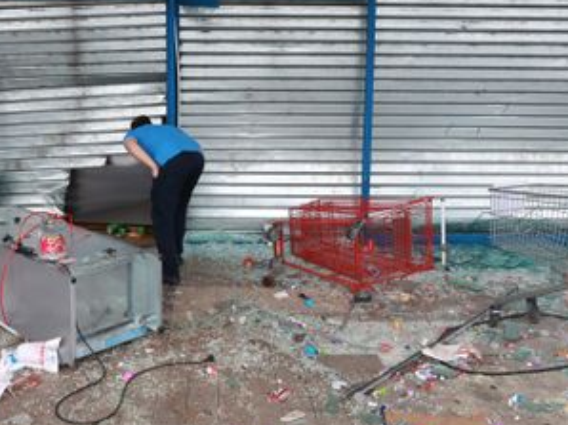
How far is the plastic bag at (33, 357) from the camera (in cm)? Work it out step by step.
Opposite edges: (0, 356), (59, 359)
Real span ≈ 36.8 cm
Span in pixels = √((59 − 0)² + (359 − 356)²) = 59 px
Focal length ≈ 710 px
Distance from the camera = focal length × real span / span in pixels = 710 × 36.8 / 59 = 442.8 cm
